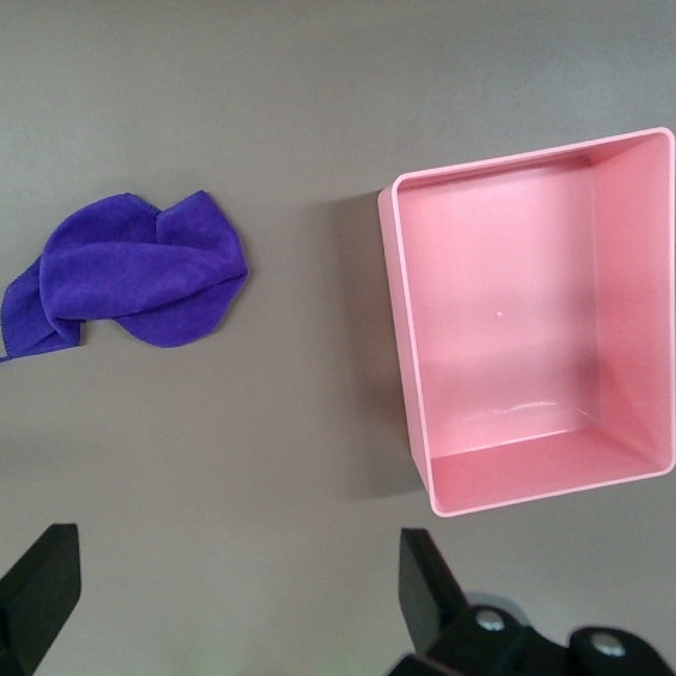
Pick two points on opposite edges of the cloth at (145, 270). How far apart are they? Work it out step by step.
Physical size ≈ 23.4 cm
Endpoints: (8, 287), (244, 259)
Apparent size = sqrt((244 - 8)^2 + (287 - 259)^2) = 238 px
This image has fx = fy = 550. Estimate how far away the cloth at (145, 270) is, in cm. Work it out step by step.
Depth = focal length * physical size / apparent size = 550 * 23.4 / 238 = 54.1 cm
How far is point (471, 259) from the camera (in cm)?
56.5
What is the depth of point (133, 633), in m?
0.650
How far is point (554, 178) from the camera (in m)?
0.551
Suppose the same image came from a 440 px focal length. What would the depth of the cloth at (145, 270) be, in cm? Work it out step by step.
Depth = focal length * physical size / apparent size = 440 * 23.4 / 238 = 43.3 cm
